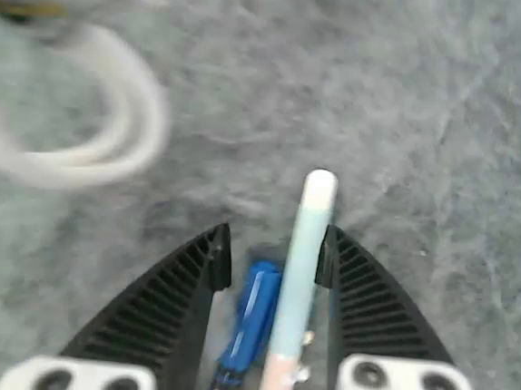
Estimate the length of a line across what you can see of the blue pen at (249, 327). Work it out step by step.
Real size ≈ 1.5 cm
Endpoints: (234, 323), (268, 334)
Size in pixels = sqrt((268 - 234)^2 + (334 - 323)^2) = 36 px
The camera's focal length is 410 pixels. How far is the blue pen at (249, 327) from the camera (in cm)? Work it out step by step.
Depth = focal length * real size / size in pixels = 410 * 1.5 / 36 = 17.1 cm
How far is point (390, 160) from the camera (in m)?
0.164
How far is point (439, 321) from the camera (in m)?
0.160
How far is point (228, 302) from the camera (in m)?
0.167
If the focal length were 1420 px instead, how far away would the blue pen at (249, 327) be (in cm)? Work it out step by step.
Depth = focal length * real size / size in pixels = 1420 * 1.5 / 36 = 59.2 cm
